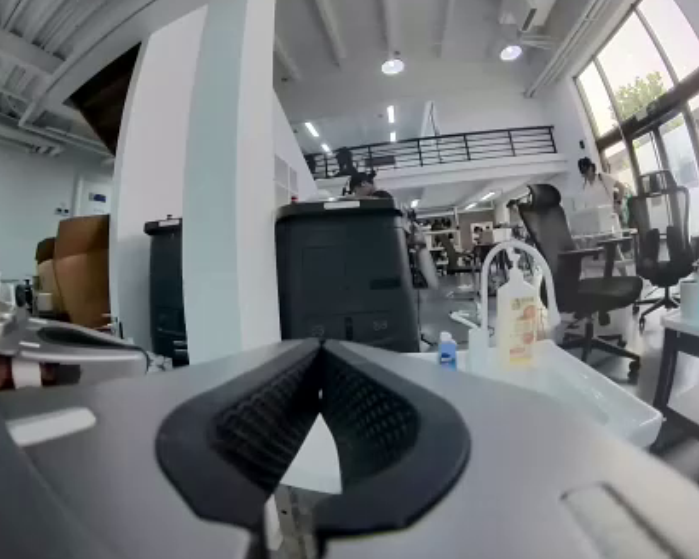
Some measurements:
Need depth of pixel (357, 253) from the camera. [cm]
96.1 centimeters

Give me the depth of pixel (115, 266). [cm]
106.5 centimeters

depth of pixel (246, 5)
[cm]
55.1 centimeters

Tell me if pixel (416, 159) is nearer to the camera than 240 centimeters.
no

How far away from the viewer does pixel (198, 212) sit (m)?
0.667 meters

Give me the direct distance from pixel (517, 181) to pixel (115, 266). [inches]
282.1 inches

